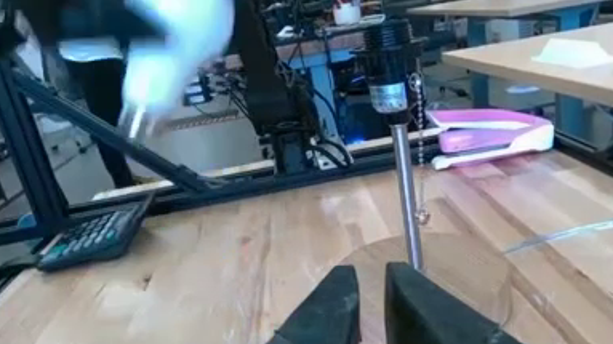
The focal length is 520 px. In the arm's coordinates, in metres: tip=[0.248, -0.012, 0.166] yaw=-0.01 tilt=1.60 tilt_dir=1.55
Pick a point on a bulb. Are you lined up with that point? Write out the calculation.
Bulb: at (181, 0)
Spot straight below the gripper: below the picture
Offset right in the picture ≈ -0.069 m
Offset up in the picture ≈ 0.168 m
Picture right, in the arm's axes = (cos(yaw), sin(yaw)) = (cos(-0.01), sin(-0.01)) = (1.000, -0.010)
Picture up, in the arm's axes = (-sin(yaw), cos(yaw)) = (0.010, 1.000)
Move = offset right · picture right + offset up · picture up = -0.069 · (1.000, -0.010) + 0.168 · (0.010, 1.000) = (-0.067, 0.169) m
New position = tip + move = (0.248, -0.012) + (-0.067, 0.169) = (0.181, 0.157) m
Length of the move = √((-0.067)² + 0.169²) = 0.182 m
Lined up (within 0.02 m)? 0.182 ≥ 0.02, so no
